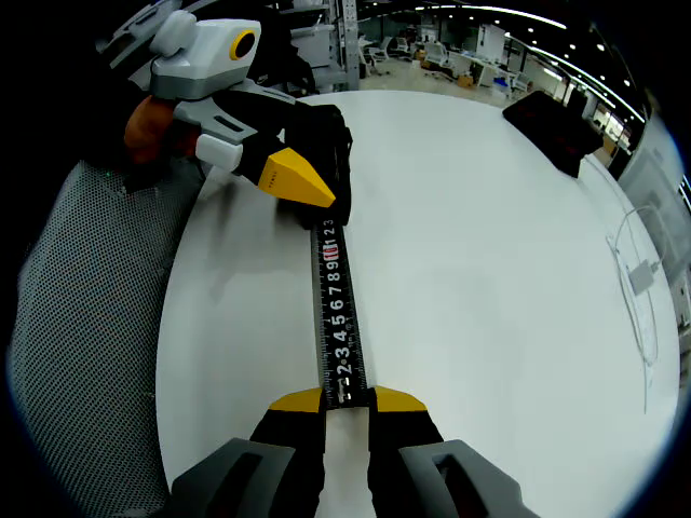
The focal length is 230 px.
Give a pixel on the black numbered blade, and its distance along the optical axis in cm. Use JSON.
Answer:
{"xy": [337, 309], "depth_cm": 13.6}

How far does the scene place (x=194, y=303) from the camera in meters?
0.153

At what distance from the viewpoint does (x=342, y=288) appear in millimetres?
145

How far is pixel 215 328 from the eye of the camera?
0.143 meters

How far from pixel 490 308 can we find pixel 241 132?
209 millimetres

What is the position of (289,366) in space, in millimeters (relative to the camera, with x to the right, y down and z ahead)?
(-36, 57, 130)

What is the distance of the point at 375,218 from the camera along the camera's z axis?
189 mm

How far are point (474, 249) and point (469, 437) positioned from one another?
138 mm

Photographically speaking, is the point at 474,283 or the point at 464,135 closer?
the point at 474,283

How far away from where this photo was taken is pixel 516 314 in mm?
134

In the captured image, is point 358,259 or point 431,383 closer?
point 431,383

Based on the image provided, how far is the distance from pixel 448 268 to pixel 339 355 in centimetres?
9.9

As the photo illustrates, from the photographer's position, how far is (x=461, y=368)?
0.122 m

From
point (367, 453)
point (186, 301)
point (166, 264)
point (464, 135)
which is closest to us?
point (367, 453)

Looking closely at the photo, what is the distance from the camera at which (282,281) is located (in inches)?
6.31

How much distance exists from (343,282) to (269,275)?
0.189 ft

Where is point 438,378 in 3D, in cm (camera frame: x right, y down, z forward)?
(5.5, 6.4, 12.1)

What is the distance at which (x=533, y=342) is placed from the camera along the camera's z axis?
0.123 metres
